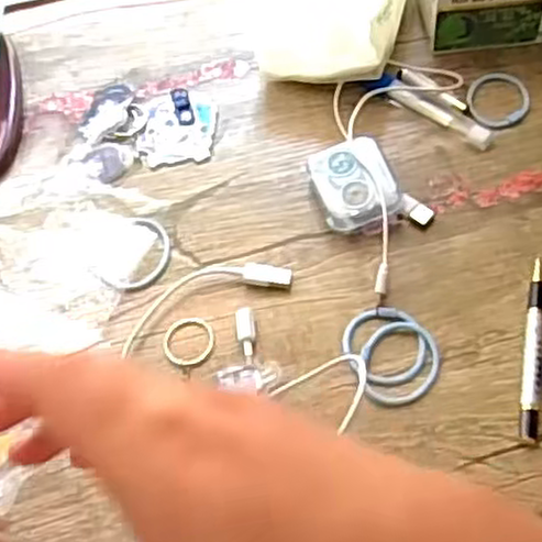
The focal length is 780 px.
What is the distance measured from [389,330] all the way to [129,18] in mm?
339

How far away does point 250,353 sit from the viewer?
472 mm

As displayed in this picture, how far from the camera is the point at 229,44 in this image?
23.35 inches

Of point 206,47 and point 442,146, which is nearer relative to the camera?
point 442,146

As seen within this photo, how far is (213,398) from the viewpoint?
0.828 feet

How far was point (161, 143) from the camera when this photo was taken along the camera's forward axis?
55.5cm

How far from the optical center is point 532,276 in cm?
47.4

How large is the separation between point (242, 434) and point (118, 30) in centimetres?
45.7

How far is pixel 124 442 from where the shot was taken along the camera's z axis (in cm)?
23.4

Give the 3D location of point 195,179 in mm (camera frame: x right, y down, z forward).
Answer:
(-51, -64, 539)

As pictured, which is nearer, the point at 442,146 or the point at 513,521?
the point at 513,521

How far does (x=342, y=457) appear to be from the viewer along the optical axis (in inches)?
9.80

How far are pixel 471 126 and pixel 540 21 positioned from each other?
0.346 ft

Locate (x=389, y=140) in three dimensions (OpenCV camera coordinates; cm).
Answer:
(8.4, -9.3, 54.2)

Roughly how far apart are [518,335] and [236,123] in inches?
9.61

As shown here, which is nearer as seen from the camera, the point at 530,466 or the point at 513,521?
the point at 513,521

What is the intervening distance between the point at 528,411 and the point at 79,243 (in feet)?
0.96

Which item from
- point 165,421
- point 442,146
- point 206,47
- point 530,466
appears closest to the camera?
point 165,421

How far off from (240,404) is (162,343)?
232 mm

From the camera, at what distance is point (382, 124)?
0.55 m

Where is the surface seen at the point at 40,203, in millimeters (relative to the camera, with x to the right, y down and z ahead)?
(-152, -46, 533)

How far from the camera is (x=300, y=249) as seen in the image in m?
0.51

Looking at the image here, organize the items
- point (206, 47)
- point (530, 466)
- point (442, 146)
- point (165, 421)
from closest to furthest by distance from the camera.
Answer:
point (165, 421), point (530, 466), point (442, 146), point (206, 47)
